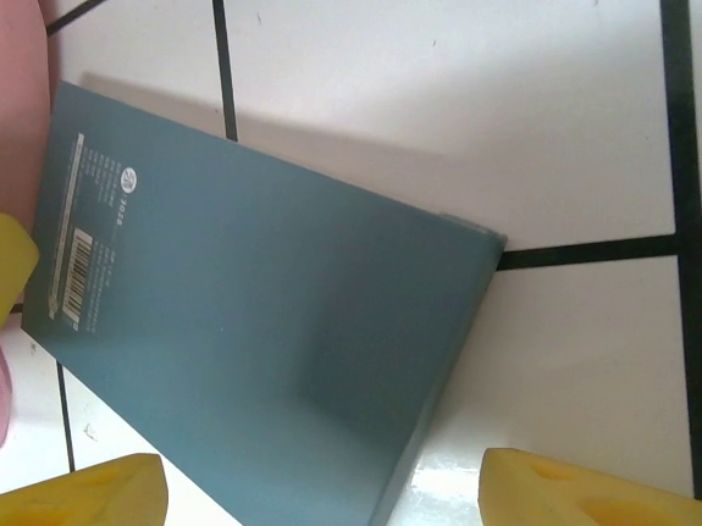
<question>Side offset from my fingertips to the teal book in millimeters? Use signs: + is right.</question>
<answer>-17</answer>
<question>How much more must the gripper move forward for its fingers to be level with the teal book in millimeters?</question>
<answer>35</answer>
